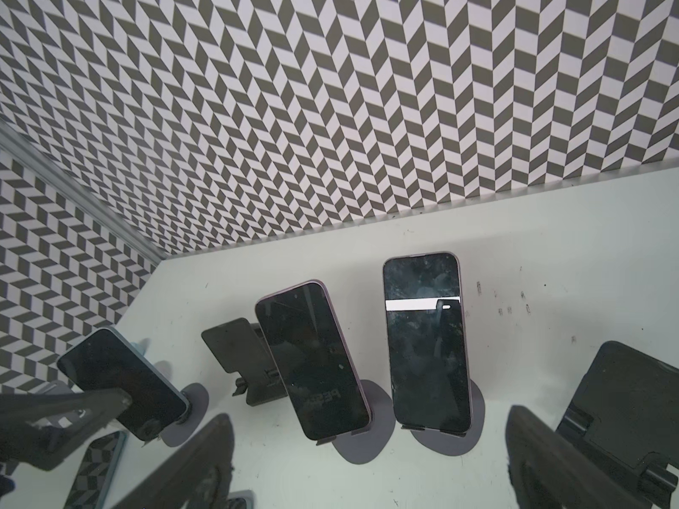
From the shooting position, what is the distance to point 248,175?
56.2cm

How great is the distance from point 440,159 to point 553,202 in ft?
0.569

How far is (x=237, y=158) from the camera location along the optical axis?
0.538 metres

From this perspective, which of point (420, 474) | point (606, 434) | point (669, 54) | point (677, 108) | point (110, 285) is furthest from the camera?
point (110, 285)

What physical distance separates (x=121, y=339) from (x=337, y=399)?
288 mm

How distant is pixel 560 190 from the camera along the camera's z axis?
409 millimetres

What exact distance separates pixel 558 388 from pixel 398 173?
35.8 cm

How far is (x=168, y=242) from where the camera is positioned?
778mm

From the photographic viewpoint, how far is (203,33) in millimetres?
406

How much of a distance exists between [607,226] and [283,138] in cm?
48.3

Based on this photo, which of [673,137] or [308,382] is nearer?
[308,382]

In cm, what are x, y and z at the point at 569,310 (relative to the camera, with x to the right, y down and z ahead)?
(26.2, 6.0, 30.5)

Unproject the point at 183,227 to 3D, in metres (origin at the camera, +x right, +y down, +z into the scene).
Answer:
(-0.376, -0.058, 0.721)

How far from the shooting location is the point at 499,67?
352 mm

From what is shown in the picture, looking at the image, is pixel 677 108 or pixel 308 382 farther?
pixel 677 108

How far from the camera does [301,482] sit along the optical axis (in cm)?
31.5

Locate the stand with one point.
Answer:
(448, 440)

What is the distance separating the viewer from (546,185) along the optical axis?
1.430 feet
